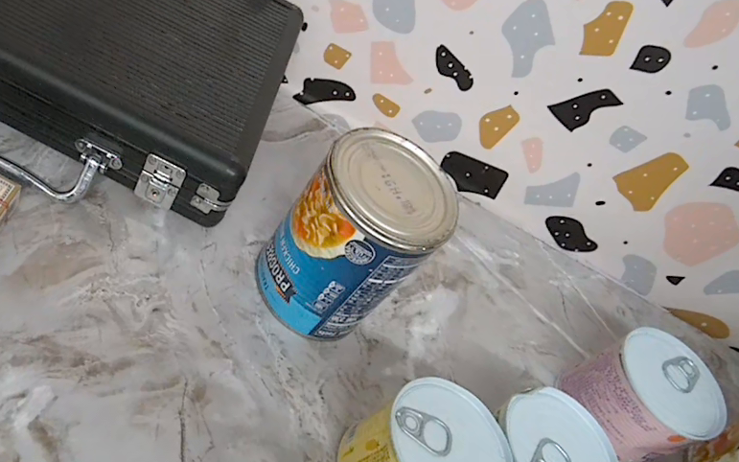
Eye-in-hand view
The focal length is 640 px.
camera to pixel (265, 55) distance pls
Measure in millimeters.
Depth: 500 millimeters.
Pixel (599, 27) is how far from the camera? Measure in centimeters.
56.0 centimeters.
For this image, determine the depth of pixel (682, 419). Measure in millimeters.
Roughly 507 millimeters from the viewpoint.
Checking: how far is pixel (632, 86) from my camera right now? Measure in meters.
That's 0.586 meters.
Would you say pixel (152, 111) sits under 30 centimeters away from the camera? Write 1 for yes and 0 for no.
0
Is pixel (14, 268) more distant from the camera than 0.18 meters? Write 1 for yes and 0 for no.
1
